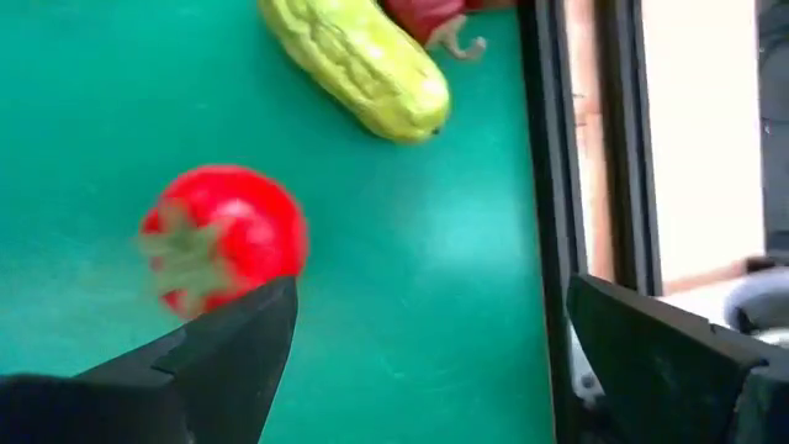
The red tomato at pixel (224, 238) lies roughly 9.5 centimetres from the fingertips.
The bumpy green veggie at pixel (354, 56) lies roughly 12.7 centimetres from the fingertips.
